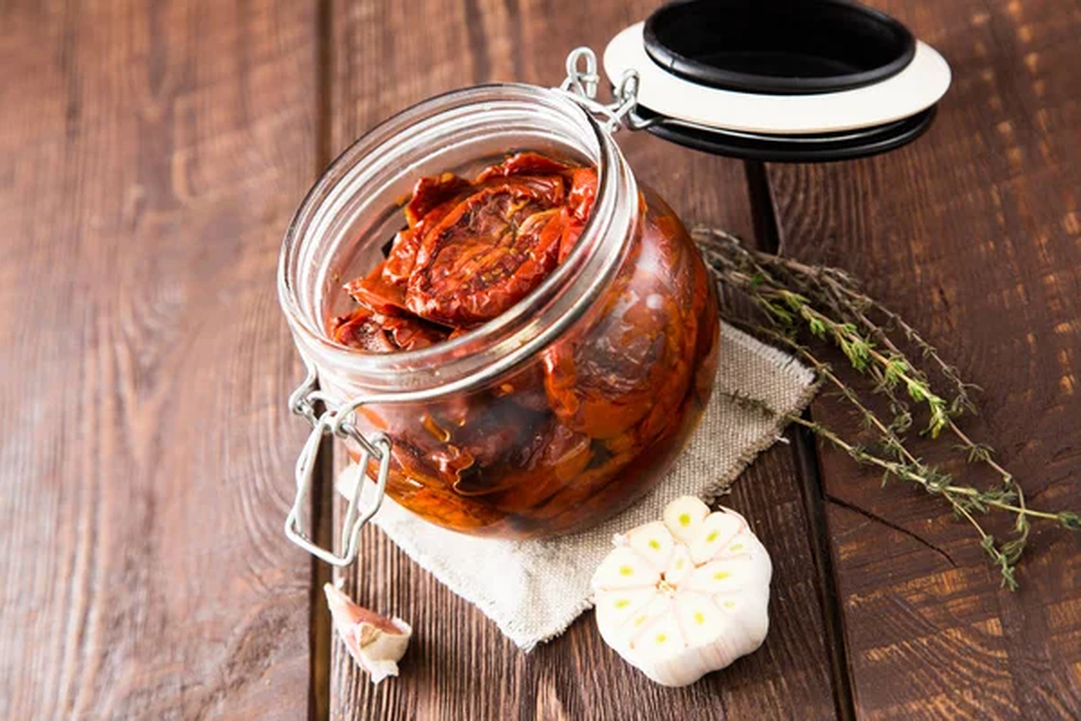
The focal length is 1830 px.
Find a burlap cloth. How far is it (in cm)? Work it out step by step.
Location: (572, 559)
Endpoints: (456, 592), (813, 375)
Span in the image = √((813 − 456)² + (592 − 375)²) = 418 px
Actual span ≈ 12.8 cm
Distance from the camera = focal length × actual span / span in the image = 1830 × 12.8 / 418 = 56.0 cm
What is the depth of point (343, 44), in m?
0.75
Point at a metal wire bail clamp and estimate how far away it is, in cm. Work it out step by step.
Location: (307, 469)
Endpoints: (310, 365), (341, 566)
Span in the image = √((341 − 310)² + (566 − 365)²) = 203 px
Actual span ≈ 5.6 cm
Distance from the camera = focal length × actual span / span in the image = 1830 × 5.6 / 203 = 50.5 cm
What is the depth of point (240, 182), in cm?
71.8
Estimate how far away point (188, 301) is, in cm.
68.9
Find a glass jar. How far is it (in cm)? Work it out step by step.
Location: (525, 366)
Endpoints: (366, 136), (633, 500)
Span in the image = √((633 − 366)² + (500 − 136)²) = 451 px
Actual span ≈ 12.5 cm
Distance from the camera = focal length × actual span / span in the image = 1830 × 12.5 / 451 = 50.7 cm
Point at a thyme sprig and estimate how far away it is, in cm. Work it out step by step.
Location: (889, 377)
Endpoints: (716, 229), (1026, 543)
Span in the image = √((1026 − 716)² + (543 − 229)²) = 441 px
Actual span ≈ 13.4 cm
Distance from the camera = focal length × actual span / span in the image = 1830 × 13.4 / 441 = 55.6 cm
